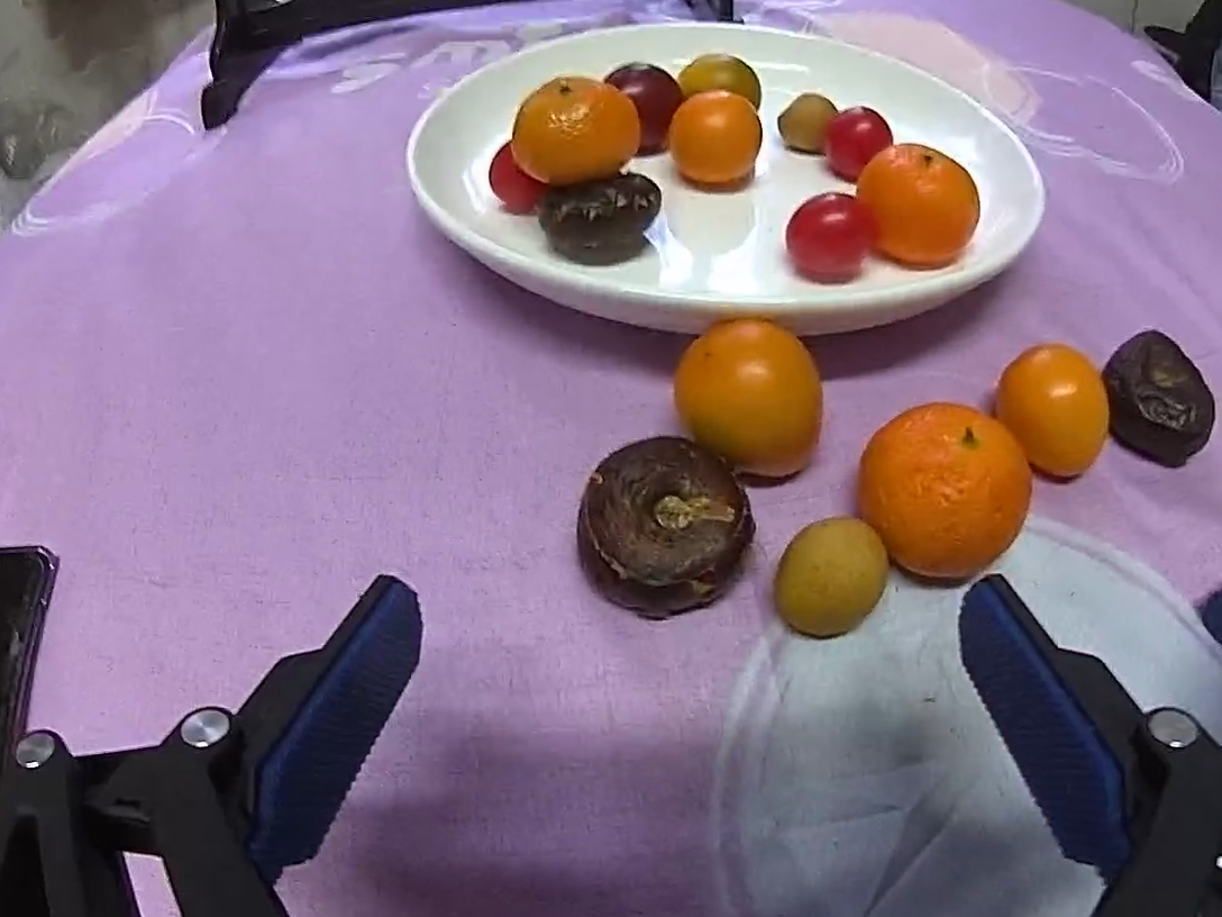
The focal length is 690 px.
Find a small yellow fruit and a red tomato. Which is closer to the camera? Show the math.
Small yellow fruit: at (831, 573), depth ≈ 14.5 cm
Red tomato: at (826, 236), depth ≈ 21.6 cm
Compare the depths: 14.5 < 21.6
Closer: small yellow fruit
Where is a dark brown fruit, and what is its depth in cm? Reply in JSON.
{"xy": [666, 523], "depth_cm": 15.4}
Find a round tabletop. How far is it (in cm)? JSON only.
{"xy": [251, 354], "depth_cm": 20.6}
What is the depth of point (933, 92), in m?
0.309
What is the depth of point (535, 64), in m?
0.313
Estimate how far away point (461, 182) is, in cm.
25.8
